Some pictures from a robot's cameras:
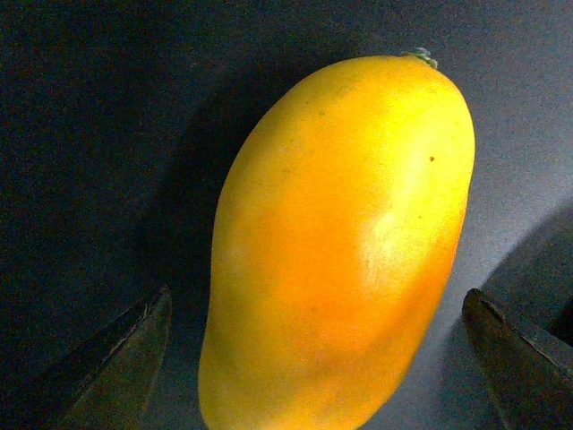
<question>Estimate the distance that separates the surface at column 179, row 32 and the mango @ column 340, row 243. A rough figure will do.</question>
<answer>9 cm</answer>
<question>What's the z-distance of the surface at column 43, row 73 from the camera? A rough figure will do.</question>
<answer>12 cm</answer>
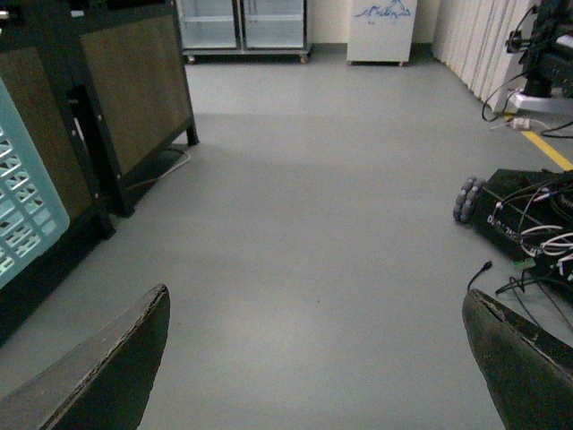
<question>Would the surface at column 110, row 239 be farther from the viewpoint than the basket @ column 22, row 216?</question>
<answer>Yep</answer>
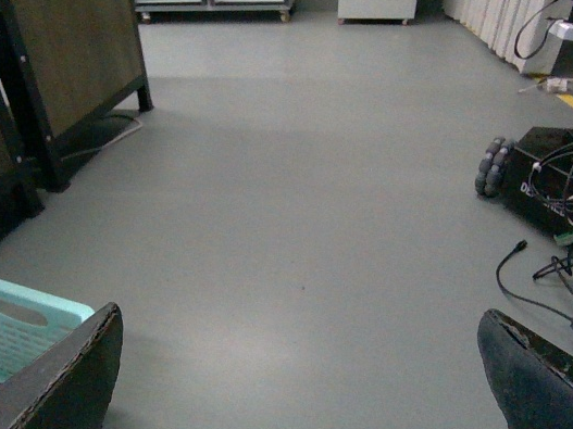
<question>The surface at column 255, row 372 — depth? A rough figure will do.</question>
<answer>71 cm</answer>
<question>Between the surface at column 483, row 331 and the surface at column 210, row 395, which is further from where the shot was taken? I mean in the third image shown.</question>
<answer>The surface at column 210, row 395</answer>
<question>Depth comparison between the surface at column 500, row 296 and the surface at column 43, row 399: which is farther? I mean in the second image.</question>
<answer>The surface at column 500, row 296</answer>
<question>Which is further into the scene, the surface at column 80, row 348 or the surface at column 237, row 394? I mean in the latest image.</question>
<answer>The surface at column 237, row 394</answer>
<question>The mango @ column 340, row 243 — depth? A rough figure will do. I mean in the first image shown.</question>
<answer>7 cm</answer>
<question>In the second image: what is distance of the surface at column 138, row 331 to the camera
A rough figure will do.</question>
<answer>8 cm</answer>
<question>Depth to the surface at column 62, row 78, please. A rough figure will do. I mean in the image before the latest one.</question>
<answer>93 cm</answer>
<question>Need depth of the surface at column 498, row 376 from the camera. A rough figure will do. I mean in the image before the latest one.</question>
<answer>8 cm</answer>
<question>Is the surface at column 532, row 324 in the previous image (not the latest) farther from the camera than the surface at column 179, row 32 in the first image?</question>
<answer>Nope</answer>
